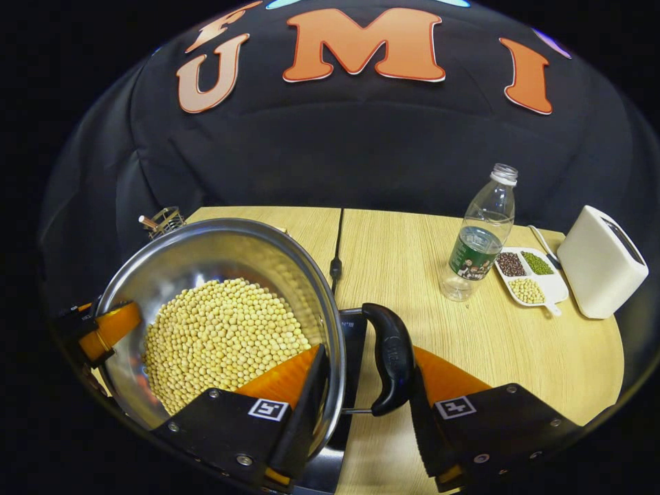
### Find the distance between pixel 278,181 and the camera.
0.566 metres

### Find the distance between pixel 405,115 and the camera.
0.388 metres

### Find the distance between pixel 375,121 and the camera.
0.414 metres

